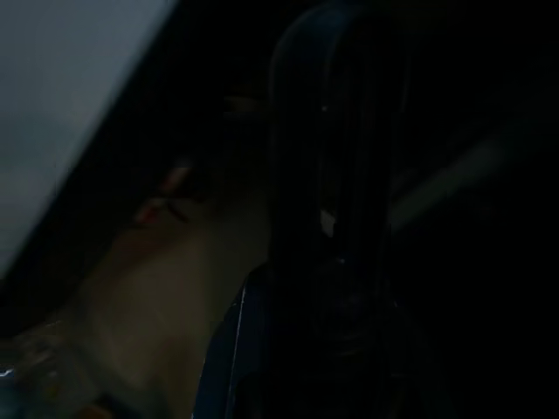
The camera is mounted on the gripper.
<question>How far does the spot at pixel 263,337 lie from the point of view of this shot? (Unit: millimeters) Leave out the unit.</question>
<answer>72</answer>
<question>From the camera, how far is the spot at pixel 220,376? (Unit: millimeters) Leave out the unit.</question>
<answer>65</answer>
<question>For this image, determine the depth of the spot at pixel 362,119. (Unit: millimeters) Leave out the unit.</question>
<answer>71</answer>
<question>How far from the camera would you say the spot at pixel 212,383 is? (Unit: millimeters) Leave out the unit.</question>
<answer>65</answer>
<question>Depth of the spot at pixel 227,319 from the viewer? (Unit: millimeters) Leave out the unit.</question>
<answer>76</answer>
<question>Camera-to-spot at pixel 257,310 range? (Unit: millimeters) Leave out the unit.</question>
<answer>77</answer>
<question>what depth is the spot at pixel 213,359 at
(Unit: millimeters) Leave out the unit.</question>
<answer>69</answer>
